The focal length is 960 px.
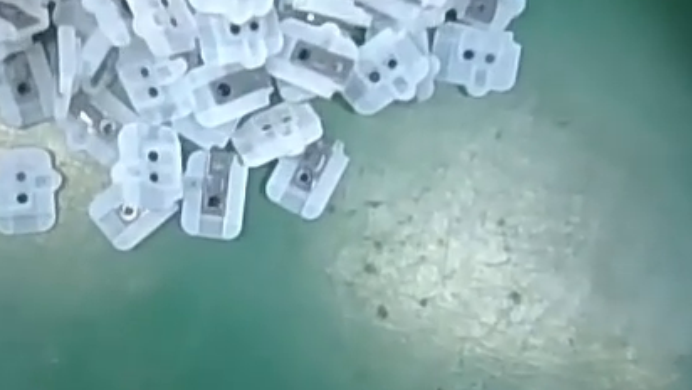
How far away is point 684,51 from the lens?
0.275m

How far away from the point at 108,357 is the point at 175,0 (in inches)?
3.66

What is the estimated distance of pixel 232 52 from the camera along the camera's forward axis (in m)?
0.230

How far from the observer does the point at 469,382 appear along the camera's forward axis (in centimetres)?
25.8

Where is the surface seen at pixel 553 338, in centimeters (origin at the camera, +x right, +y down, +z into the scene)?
(5.1, 3.6, 26.1)

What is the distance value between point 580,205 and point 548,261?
0.65 inches

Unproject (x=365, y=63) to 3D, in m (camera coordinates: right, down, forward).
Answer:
(0.004, -0.033, 0.238)

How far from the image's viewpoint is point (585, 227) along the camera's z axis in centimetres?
26.1

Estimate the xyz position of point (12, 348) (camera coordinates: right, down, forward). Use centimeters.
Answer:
(-8.5, 3.9, 23.9)

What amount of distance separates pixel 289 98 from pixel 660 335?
0.113 m

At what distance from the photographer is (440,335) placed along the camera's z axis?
258 millimetres

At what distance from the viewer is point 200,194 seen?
240 mm

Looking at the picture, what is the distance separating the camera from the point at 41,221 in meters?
0.235

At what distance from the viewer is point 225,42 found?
0.228 m

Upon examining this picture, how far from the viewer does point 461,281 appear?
0.258 meters
